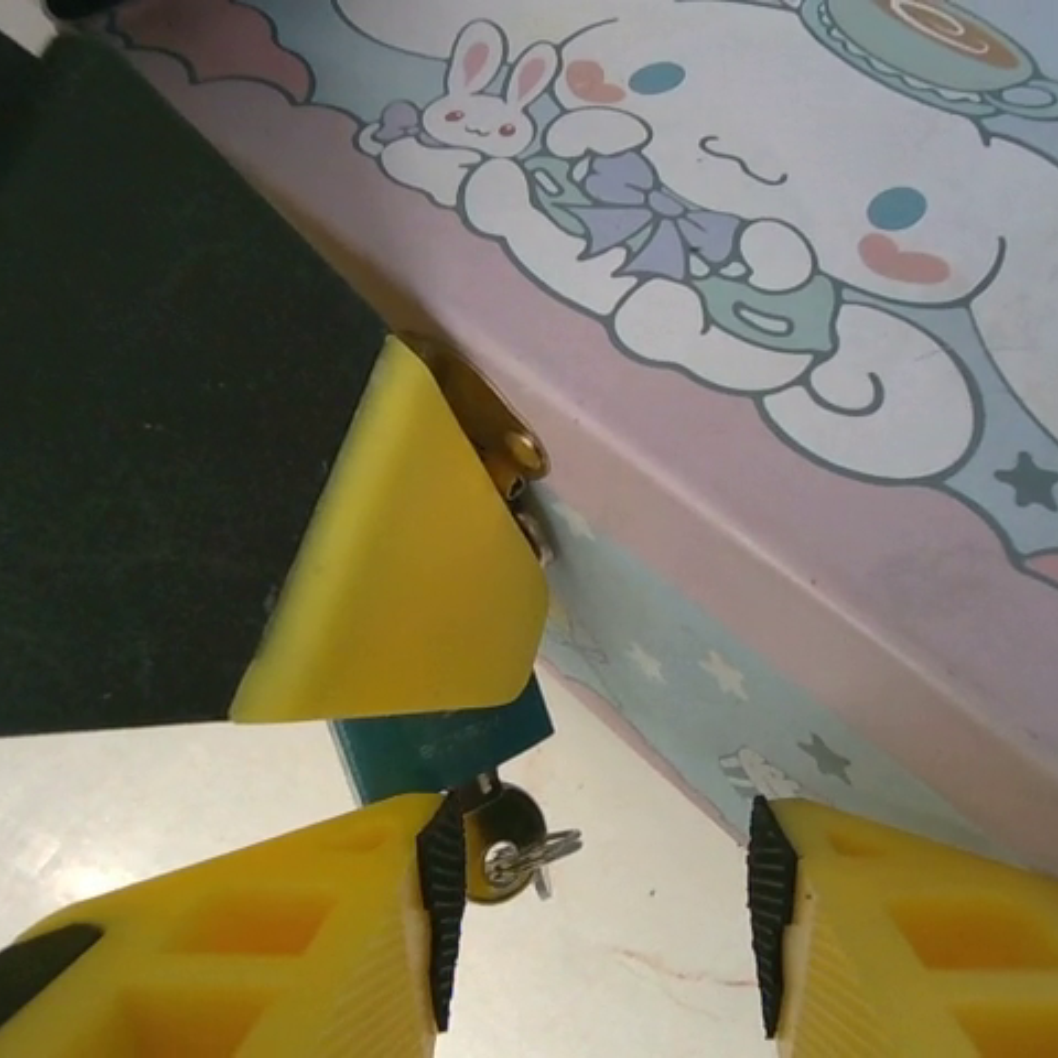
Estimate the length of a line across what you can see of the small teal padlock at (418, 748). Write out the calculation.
Real size ≈ 2.7 cm
Opposite edges: (344, 765), (549, 720)
Size in the image = √((549 − 344)² + (765 − 720)²) = 210 px
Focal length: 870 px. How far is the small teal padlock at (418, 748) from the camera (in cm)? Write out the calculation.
Depth = focal length × real size ÷ size in the image = 870 × 2.7 ÷ 210 = 11.2 cm
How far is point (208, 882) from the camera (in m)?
0.071
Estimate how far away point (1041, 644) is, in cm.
6.7
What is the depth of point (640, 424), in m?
0.078
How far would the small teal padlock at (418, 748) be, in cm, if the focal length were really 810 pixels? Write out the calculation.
Depth = focal length × real size ÷ size in the image = 810 × 2.7 ÷ 210 = 10.4 cm
